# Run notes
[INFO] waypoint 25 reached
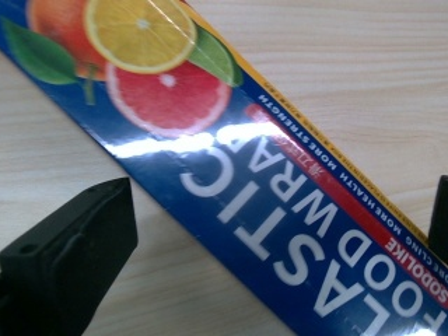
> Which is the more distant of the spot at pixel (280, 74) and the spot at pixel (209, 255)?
spot at pixel (280, 74)
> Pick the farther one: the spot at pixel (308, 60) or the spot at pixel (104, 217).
spot at pixel (308, 60)
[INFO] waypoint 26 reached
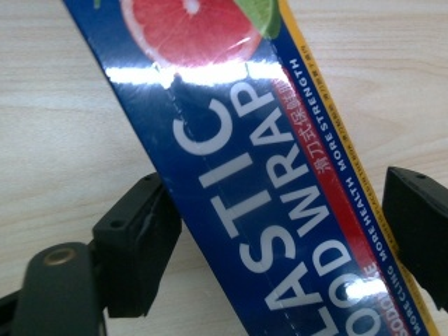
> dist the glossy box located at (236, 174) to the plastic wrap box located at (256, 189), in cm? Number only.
0.6
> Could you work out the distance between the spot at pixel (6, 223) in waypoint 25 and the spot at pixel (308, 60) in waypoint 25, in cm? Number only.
15.6
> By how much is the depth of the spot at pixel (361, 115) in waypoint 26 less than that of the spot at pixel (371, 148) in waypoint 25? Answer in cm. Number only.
2.0
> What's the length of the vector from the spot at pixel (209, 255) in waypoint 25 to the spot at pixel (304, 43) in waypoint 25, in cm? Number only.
12.1
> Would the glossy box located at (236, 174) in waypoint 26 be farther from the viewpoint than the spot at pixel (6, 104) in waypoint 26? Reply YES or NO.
NO
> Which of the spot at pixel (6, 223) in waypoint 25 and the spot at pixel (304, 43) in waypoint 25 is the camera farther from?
spot at pixel (304, 43) in waypoint 25
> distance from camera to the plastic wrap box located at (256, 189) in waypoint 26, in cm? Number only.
6.6
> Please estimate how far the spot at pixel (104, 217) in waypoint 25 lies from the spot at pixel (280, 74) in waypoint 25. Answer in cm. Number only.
11.6
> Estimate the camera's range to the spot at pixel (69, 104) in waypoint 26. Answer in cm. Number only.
12.2
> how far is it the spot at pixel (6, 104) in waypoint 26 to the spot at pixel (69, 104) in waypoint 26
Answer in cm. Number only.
2.1
